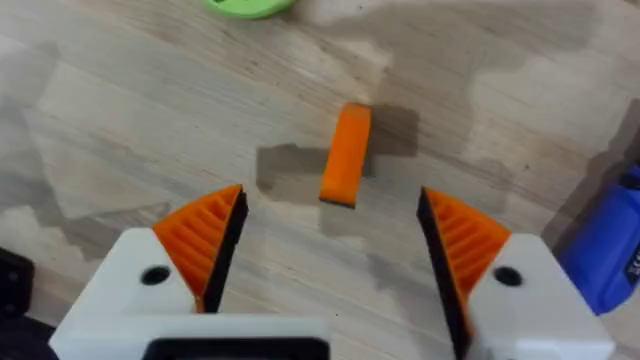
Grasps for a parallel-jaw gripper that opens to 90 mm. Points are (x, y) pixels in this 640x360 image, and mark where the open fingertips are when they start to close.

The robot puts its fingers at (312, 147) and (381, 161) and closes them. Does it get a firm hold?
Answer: Yes

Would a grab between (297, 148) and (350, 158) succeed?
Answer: No

